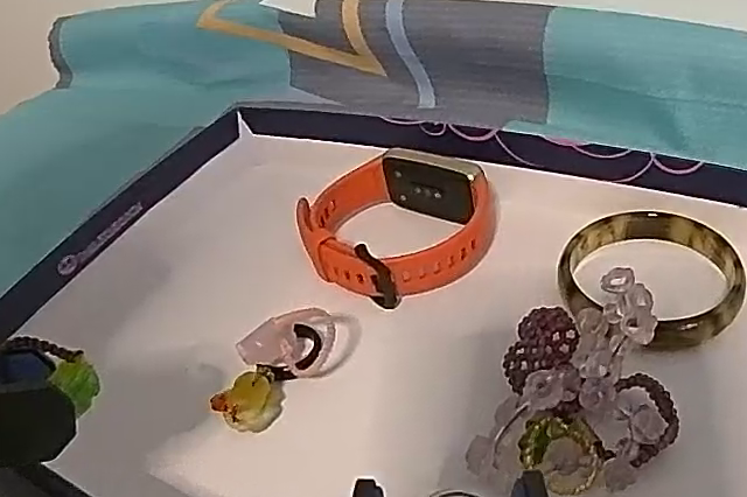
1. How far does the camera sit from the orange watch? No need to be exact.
About 10 inches
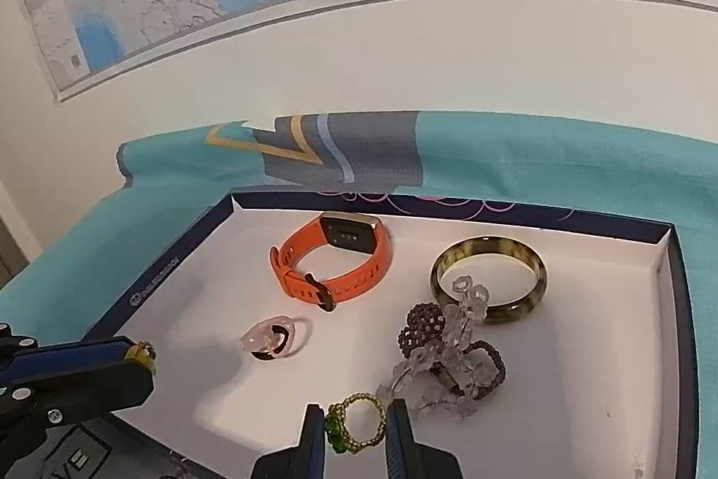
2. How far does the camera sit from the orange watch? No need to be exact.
About 11 inches
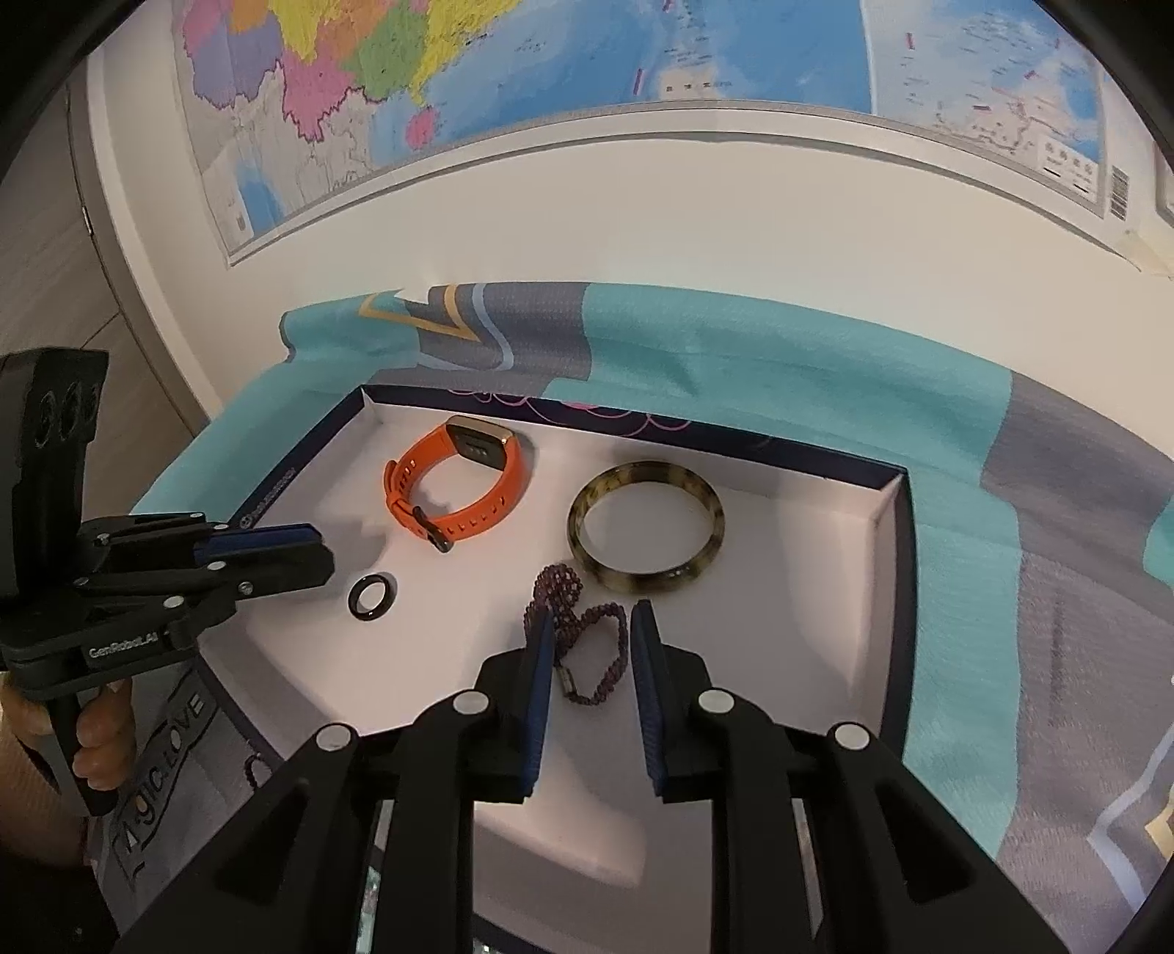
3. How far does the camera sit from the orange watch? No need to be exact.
About 8 inches
